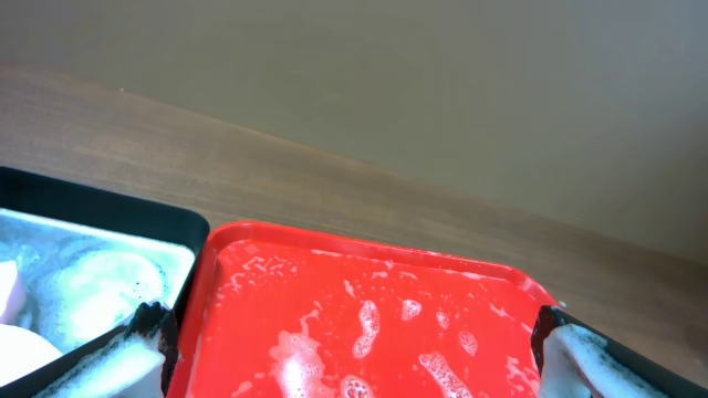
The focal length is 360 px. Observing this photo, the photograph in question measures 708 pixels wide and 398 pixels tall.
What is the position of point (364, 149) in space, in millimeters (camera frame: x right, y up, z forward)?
(17, 87, 622)

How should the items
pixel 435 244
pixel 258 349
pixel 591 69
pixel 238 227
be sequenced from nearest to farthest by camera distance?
pixel 258 349
pixel 238 227
pixel 435 244
pixel 591 69

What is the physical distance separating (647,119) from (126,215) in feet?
2.627

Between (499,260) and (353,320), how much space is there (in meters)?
0.281

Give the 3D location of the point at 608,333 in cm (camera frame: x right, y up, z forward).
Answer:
(32.3, -16.9, 45.1)

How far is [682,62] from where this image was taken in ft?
1.907

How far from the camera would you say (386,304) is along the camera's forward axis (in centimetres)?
35.1

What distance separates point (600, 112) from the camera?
61.7cm

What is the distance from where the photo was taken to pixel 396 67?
554 mm

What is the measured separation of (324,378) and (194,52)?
0.482 metres

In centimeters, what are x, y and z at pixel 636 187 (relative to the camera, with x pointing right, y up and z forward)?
(56.2, 2.5, 70.8)

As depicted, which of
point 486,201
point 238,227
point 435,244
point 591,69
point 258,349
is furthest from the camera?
point 486,201

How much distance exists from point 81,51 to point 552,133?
759 millimetres

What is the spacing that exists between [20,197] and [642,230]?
1.017 meters

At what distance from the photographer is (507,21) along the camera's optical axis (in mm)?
529

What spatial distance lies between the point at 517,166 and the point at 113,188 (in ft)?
2.048

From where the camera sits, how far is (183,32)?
1.664ft

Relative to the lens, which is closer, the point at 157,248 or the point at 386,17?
the point at 157,248

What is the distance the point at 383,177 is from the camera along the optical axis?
0.608 metres

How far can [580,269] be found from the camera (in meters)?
0.580

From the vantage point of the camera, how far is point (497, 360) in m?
0.339

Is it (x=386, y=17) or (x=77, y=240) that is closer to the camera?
(x=77, y=240)

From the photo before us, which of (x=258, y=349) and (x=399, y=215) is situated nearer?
(x=258, y=349)
